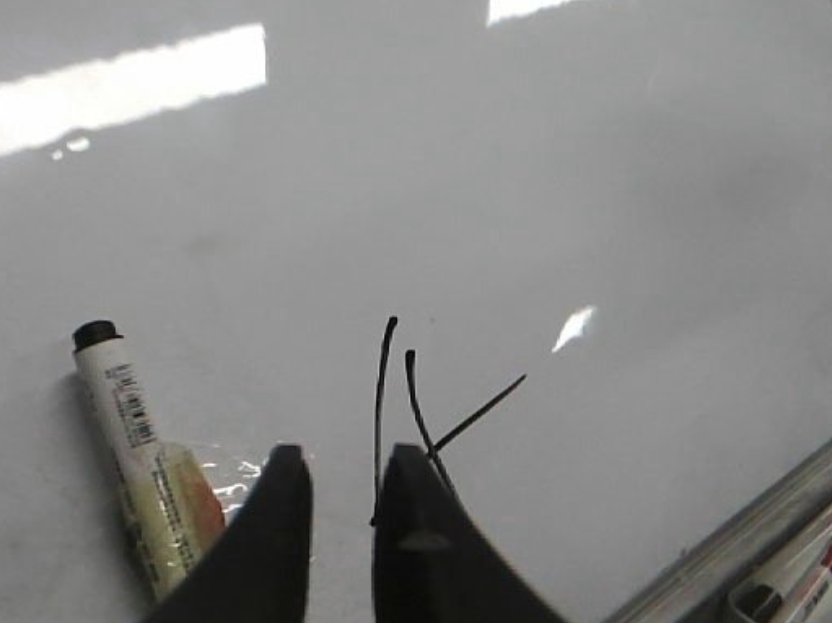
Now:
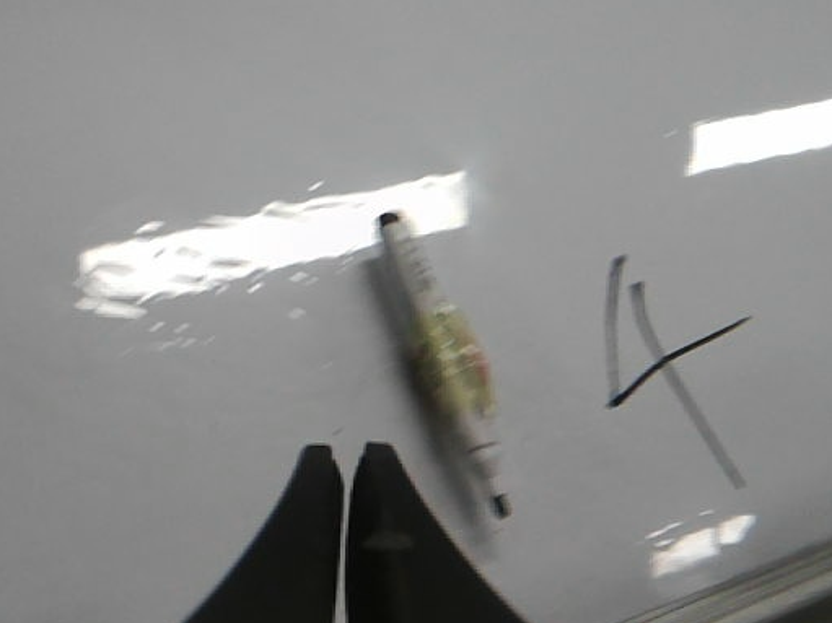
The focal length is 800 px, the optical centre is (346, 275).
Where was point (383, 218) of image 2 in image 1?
[83, 337]
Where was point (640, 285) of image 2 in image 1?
[411, 354]
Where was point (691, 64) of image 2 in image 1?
[471, 42]
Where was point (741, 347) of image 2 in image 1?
[515, 413]
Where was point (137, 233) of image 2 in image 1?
out of view
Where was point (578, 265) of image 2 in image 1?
[340, 342]
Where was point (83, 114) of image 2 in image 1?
out of view
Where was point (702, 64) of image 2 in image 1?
[484, 41]
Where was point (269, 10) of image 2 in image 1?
out of view
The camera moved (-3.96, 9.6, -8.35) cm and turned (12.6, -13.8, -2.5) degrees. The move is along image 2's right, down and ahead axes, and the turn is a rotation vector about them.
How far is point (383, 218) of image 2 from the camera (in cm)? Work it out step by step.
In image 1: (83, 337)
Lens distortion: small
With the camera's turn undone = (83, 337) rotated by (-12.6, 13.8, 2.5) degrees = (273, 506)
Disparity in y = 506 − 218 = 288 px
Pixels from centre = 506 − 275 = 231 px
Depth = (focal length × move down − pixels from centre × move ahead) ÷ disparity = (800 × 9.6 − 231 × (-8.35)) ÷ 288 = (7680 − (-1928.85)) ÷ 288 = 9608.85 ÷ 288 = 33.4 cm
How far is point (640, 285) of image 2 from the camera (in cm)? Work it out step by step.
In image 1: (411, 354)
Lens distortion: small
With the camera's turn undone = (411, 354) rotated by (-12.6, 13.8, 2.5) degrees = (614, 556)
Disparity in y = 556 − 285 = 271 px
Pixels from centre = 556 − 275 = 281 px
Depth = (focal length × move down − pixels from centre × move ahead) ÷ disparity = (800 × 9.6 − 281 × (-8.35)) ÷ 271 = (7680 − (-2346.35)) ÷ 271 = 10026.35 ÷ 271 = 37.0 cm
